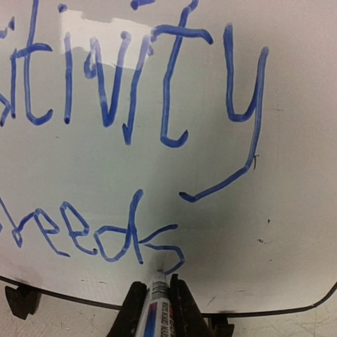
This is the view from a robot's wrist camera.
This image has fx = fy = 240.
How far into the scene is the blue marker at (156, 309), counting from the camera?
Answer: 7 cm
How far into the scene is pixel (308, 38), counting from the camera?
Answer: 8 cm
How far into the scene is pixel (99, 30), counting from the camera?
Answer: 8 cm
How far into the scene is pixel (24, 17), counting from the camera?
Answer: 8 cm
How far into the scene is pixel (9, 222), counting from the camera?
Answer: 13 cm
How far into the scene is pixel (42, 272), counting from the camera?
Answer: 15 cm
